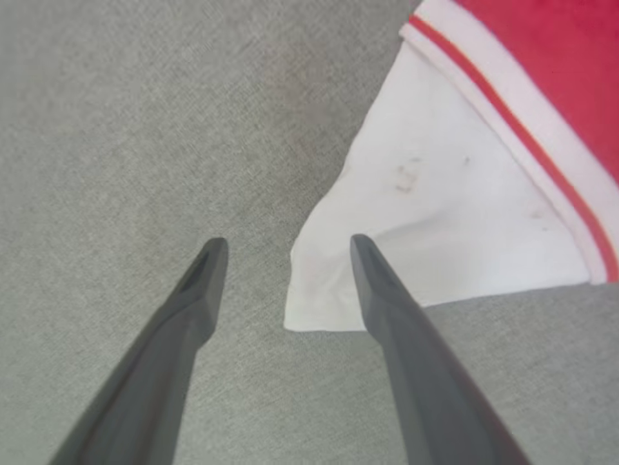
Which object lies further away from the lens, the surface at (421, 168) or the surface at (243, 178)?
surface at (243, 178)
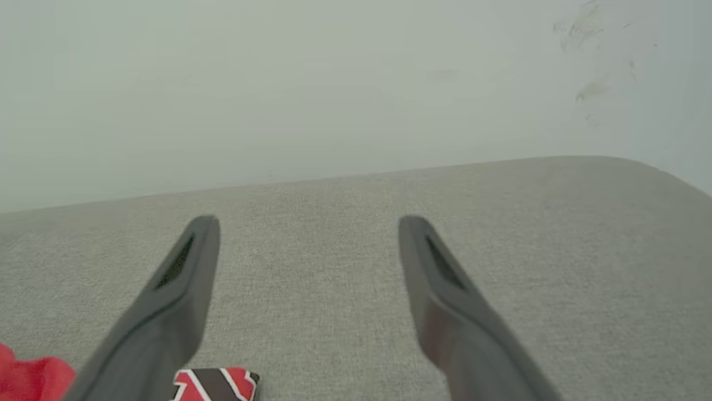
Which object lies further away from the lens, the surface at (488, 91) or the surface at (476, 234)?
surface at (488, 91)
